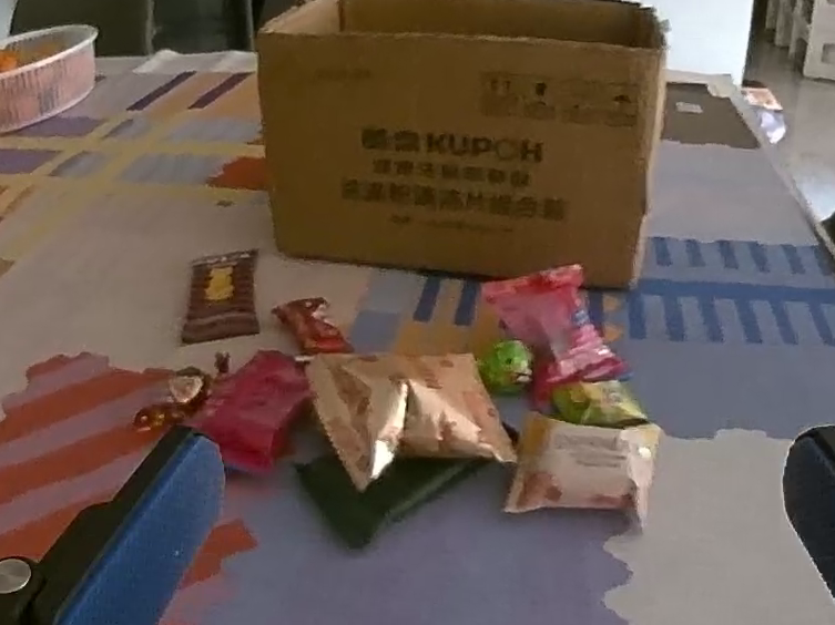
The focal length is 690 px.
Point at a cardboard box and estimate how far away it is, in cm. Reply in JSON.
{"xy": [441, 131], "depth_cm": 37.6}
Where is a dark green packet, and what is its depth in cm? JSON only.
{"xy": [405, 487], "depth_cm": 27.2}
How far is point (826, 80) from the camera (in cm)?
348.0
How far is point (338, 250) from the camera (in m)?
0.429
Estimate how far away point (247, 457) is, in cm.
28.0
